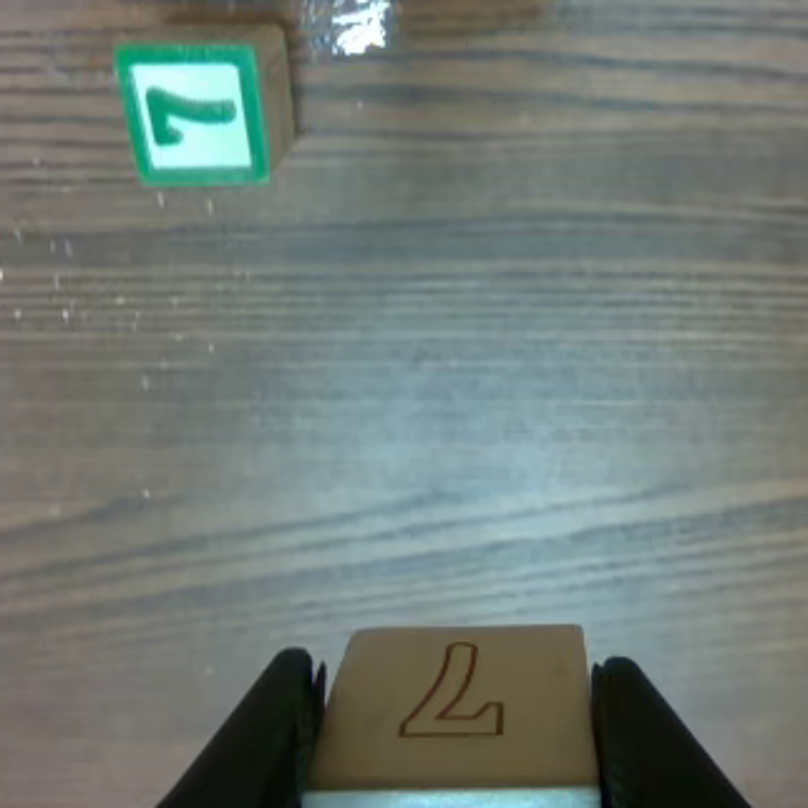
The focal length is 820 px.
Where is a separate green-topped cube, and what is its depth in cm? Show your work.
Location: (202, 89)
Edge pixels: (198, 43), (216, 182)
Size in pixels = sqrt((216 - 198)**2 + (182 - 43)**2) = 140 px
Real size ~ 2.9 cm
Depth = focal length * real size / size in pixels = 820 * 2.9 / 140 = 17.0 cm
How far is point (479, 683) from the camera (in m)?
0.088
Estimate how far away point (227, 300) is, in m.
0.229
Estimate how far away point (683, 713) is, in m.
0.317
